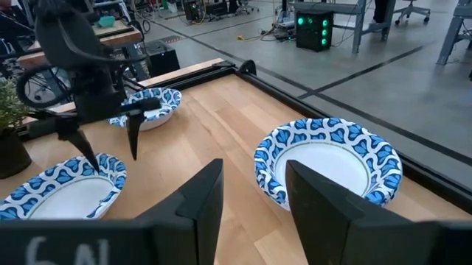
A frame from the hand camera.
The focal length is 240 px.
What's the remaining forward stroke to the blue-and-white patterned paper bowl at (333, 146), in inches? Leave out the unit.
10.1
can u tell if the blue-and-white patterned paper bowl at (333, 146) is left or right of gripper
right
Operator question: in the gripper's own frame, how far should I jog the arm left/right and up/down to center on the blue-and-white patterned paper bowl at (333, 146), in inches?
5.8 right, 4.0 down
